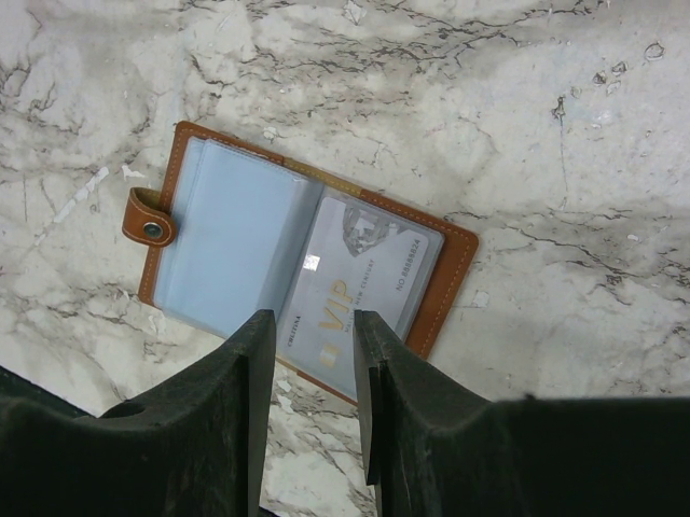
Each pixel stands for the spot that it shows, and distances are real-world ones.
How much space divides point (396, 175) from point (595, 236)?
0.285 ft

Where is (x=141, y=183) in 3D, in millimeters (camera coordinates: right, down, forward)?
(-120, -44, 272)

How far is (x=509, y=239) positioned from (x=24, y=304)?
1.092 feet

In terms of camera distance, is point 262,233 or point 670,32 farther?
point 262,233

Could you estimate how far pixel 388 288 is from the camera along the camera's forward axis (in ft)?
0.701

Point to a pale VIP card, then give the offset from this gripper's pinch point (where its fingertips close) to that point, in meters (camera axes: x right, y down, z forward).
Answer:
(361, 275), offset (0.017, -0.012, 0.069)

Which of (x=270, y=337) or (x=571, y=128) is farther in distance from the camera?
(x=571, y=128)

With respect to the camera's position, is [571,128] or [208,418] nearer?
[208,418]

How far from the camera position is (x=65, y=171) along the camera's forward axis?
29.5cm

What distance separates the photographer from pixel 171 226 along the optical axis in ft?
0.764

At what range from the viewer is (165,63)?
25.3 cm

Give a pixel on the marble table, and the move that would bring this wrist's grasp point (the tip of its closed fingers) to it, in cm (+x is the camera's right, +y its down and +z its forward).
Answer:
(577,129), offset (10.1, -7.0, 3.6)

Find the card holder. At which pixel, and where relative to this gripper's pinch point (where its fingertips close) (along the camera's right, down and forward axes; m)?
(232, 232), offset (-0.047, -0.033, 0.084)

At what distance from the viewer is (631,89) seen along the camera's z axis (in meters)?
0.177

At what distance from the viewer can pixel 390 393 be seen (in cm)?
8.4

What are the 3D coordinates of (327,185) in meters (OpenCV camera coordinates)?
(-0.009, -0.035, 0.223)

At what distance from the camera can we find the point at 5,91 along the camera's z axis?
304 mm

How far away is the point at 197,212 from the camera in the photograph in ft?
0.768

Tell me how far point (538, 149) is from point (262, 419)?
0.494 ft

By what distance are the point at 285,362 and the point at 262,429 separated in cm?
12.7
